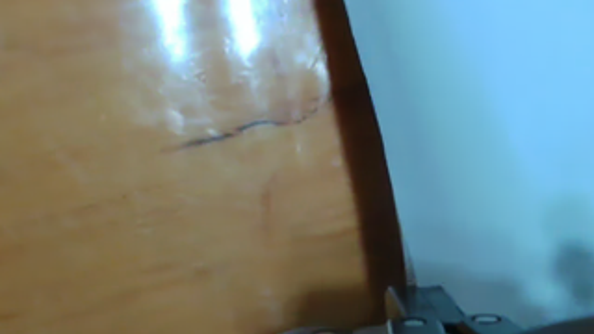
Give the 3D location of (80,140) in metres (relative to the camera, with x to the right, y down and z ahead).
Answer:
(-0.112, -0.014, 0.431)

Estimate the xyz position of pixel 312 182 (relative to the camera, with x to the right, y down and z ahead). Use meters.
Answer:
(0.008, 0.008, 0.437)

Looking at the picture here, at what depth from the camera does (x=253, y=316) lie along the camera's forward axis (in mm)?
439

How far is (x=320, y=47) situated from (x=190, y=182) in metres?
0.097

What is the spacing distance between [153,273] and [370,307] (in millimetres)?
114

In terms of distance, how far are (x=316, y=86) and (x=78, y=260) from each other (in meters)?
0.152

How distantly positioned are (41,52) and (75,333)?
14.5 cm

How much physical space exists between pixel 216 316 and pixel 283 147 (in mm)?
94

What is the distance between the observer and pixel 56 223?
0.433 metres

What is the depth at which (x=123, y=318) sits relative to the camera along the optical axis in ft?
1.432

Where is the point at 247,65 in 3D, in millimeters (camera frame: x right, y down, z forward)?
(-26, -53, 432)

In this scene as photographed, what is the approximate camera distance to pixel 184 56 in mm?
431

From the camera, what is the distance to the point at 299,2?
0.432m

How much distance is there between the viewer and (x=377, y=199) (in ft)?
1.438

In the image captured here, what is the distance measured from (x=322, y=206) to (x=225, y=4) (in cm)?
11.6

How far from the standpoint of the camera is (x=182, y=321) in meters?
0.438

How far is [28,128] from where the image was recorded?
430 mm

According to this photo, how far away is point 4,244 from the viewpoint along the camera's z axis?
43.2 cm
